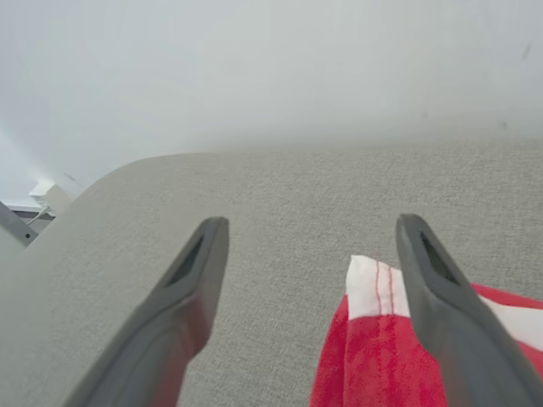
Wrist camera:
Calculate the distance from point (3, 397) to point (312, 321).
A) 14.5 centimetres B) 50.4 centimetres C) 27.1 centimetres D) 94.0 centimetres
C)
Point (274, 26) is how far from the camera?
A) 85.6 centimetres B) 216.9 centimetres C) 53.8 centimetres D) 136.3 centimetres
C)
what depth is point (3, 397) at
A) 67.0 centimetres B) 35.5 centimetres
B)
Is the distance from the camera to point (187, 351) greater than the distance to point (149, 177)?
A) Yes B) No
B)
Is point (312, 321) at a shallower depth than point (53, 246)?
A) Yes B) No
A)
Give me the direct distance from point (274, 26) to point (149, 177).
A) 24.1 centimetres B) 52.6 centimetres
A)
